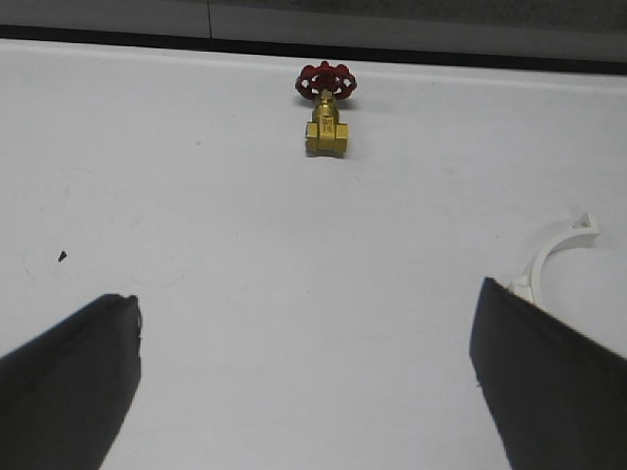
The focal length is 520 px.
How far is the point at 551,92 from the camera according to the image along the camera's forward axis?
19.61 inches

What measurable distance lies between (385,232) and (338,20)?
20.7cm

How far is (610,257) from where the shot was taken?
0.404m

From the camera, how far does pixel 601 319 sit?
37.5cm

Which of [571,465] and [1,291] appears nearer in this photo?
[571,465]

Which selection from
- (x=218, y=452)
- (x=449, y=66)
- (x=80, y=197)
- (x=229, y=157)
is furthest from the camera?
(x=449, y=66)

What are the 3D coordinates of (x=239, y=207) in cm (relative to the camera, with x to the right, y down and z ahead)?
(-5.7, -2.2, 39.9)

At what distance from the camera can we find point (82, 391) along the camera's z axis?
8.6 centimetres

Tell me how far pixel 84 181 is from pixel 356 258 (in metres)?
0.217

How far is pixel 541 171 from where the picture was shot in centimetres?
44.5

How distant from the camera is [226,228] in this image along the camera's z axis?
15.26 inches

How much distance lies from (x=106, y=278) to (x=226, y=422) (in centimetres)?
12.8

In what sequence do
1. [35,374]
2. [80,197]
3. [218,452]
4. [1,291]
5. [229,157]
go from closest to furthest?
[35,374], [218,452], [1,291], [80,197], [229,157]

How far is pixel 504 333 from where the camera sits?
100 mm

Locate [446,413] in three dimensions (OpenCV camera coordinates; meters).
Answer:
(0.082, 0.111, 0.331)

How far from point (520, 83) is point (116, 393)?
1.634ft

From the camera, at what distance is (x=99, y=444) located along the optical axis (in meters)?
0.092

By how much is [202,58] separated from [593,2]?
1.140ft

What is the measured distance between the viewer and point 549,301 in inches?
14.92

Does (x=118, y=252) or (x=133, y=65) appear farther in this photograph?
(x=133, y=65)

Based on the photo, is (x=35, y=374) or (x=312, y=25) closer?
(x=35, y=374)

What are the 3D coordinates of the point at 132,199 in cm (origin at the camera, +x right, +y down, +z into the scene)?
(-13.8, -2.7, 39.3)

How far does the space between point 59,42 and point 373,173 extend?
0.318 m
